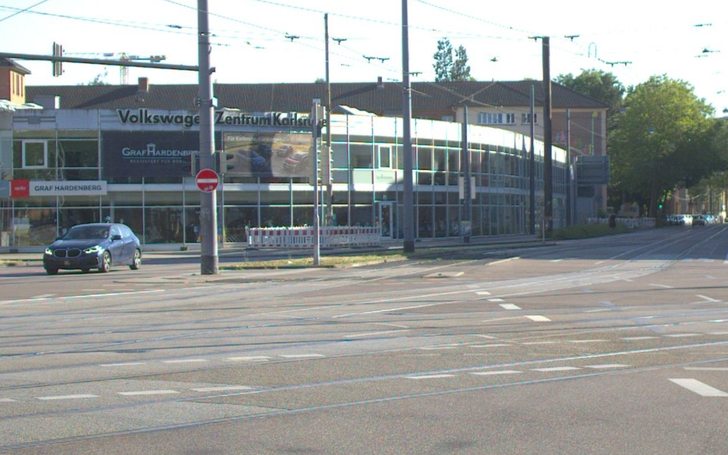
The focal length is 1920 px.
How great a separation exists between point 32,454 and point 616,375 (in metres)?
7.26

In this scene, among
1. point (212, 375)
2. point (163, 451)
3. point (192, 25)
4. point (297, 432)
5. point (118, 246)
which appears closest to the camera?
point (163, 451)

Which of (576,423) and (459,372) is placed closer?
(576,423)

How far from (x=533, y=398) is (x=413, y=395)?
1003 mm

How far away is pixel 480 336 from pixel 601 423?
9.54 metres

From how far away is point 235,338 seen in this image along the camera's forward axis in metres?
23.7

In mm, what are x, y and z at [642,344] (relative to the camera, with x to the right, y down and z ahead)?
(3225, 1343, 22129)

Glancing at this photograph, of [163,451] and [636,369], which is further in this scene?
[636,369]

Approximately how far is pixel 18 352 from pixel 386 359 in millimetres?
4364

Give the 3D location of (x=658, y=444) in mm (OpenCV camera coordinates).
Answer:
(2034, 1484, 13194)

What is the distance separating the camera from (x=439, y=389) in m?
16.6

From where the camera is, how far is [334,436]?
1338cm

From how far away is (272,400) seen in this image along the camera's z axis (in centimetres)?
1578

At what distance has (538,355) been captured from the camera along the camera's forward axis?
20362 mm

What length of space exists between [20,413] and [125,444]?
2.43m

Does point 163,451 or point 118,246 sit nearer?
point 163,451

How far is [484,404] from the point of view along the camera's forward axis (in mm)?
15351

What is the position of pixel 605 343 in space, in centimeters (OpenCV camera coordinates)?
(281, 135, 2234)

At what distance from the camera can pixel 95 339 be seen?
24005mm

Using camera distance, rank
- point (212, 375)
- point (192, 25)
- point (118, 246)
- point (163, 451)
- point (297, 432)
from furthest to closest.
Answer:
point (118, 246)
point (192, 25)
point (212, 375)
point (297, 432)
point (163, 451)

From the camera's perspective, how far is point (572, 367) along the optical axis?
18756 millimetres

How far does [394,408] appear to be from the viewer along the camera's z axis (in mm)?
15169

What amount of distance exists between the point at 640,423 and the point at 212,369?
20.1ft
